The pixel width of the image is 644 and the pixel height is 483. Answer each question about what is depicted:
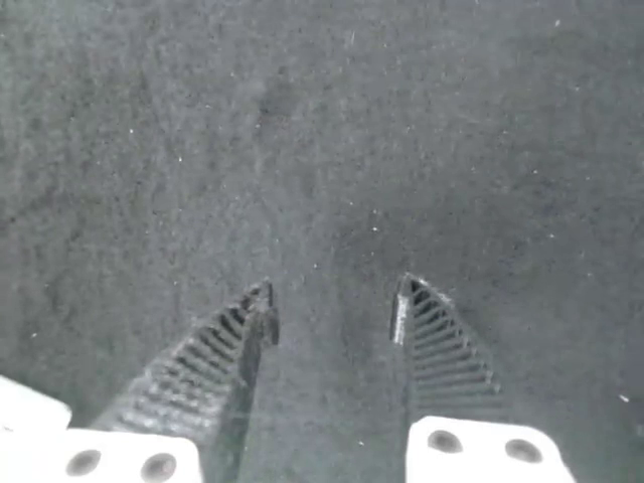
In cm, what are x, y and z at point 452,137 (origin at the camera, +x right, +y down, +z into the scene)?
(4.2, -3.0, 14.3)

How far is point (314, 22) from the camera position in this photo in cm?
14.4

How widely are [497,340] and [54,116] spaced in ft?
0.531

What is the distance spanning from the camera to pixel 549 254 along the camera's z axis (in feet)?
0.467

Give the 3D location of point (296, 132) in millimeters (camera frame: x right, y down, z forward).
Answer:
(-7, -33, 147)

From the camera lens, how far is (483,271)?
144 millimetres

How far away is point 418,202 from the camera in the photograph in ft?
0.475

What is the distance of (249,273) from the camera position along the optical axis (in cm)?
15.0

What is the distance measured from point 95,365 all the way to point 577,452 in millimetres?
160

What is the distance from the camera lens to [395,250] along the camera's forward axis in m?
0.146

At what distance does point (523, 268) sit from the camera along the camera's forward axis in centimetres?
14.3

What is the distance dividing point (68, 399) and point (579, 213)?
17.8cm

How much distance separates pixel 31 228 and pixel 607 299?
0.188 meters

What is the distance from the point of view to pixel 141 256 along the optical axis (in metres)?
0.153

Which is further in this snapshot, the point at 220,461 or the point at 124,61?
the point at 124,61

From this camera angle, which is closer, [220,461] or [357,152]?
[220,461]

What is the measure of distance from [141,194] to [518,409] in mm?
125

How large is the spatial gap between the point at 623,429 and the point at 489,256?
0.226 feet

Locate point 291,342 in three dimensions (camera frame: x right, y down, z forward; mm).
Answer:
(-8, 36, 150)

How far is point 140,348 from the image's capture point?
0.155m
